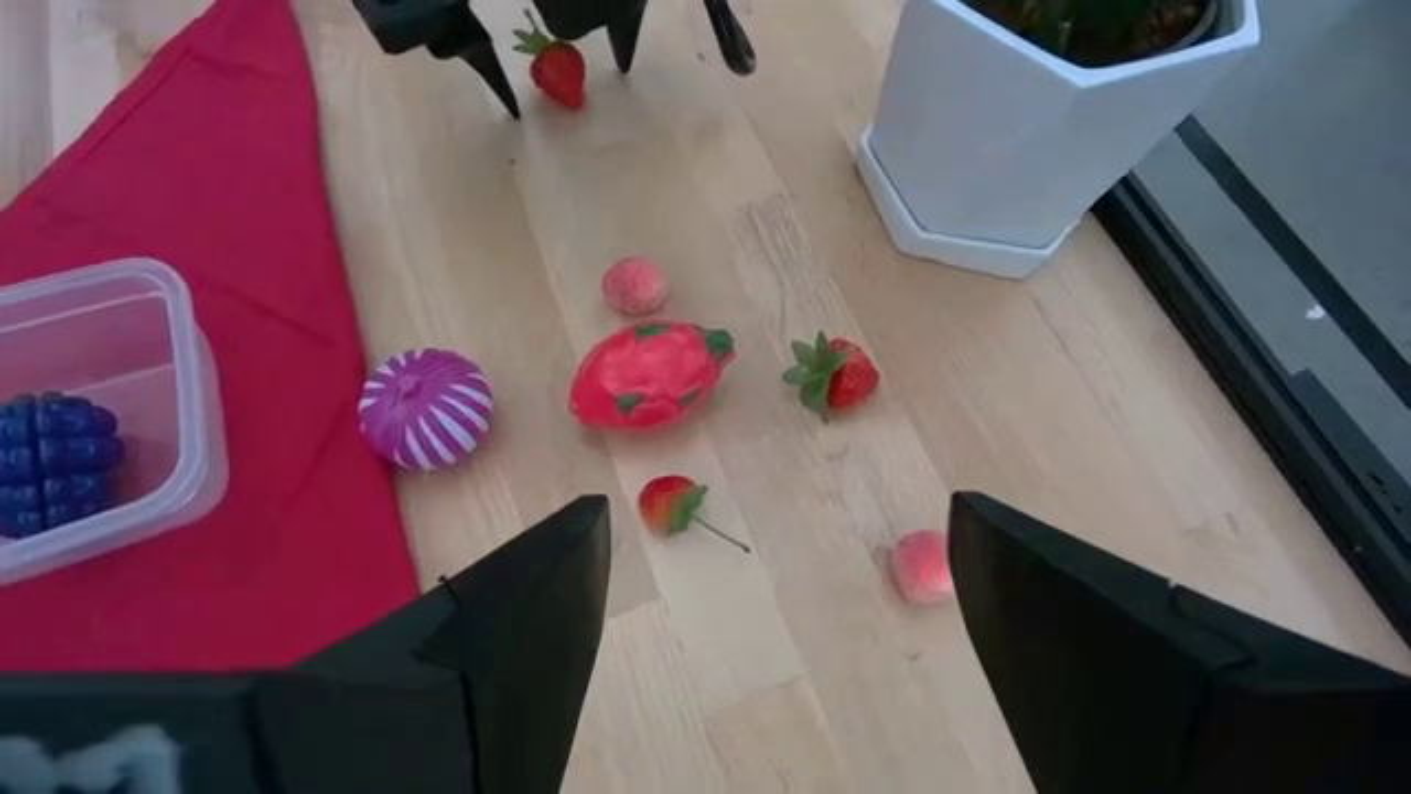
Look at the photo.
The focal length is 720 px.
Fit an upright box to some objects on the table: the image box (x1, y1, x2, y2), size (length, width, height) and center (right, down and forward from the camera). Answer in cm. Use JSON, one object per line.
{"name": "purple striped ball", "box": [359, 348, 494, 470], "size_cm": [5.0, 4.9, 4.1], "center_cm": [-12.0, 1.0, 31.6]}
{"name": "red dragon fruit toy", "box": [571, 320, 734, 430], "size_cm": [6.7, 4.3, 4.4], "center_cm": [-2.3, -0.3, 32.4]}
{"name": "white pot saucer", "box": [855, 126, 1076, 278], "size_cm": [11.9, 4.8, 2.2], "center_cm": [12.4, -9.2, 38.2]}

